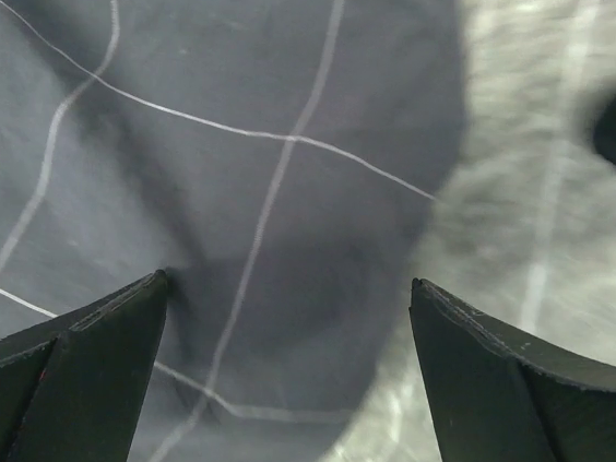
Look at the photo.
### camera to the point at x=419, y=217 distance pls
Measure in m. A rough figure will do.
0.20 m.

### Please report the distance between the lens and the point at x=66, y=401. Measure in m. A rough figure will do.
0.09 m.

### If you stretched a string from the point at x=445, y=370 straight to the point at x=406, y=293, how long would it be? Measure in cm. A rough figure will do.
9 cm.

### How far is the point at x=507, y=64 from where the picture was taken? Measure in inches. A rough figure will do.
7 in.

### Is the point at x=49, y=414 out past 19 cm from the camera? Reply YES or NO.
NO.

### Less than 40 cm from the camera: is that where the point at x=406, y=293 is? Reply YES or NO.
YES.

